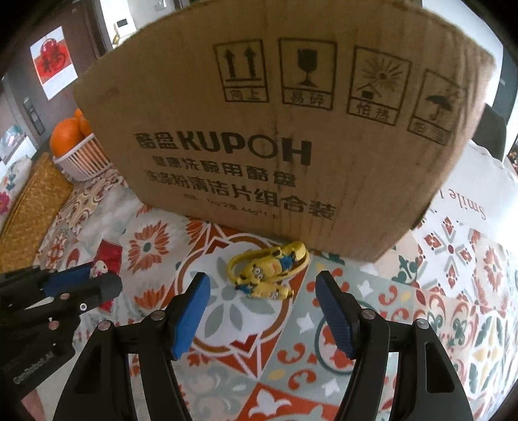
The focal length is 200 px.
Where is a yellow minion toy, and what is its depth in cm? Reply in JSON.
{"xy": [270, 270], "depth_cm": 12.3}
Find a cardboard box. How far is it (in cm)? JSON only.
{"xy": [275, 130], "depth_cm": 6.9}
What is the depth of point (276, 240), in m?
0.150
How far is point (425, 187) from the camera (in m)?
0.060
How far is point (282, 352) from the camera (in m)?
0.110
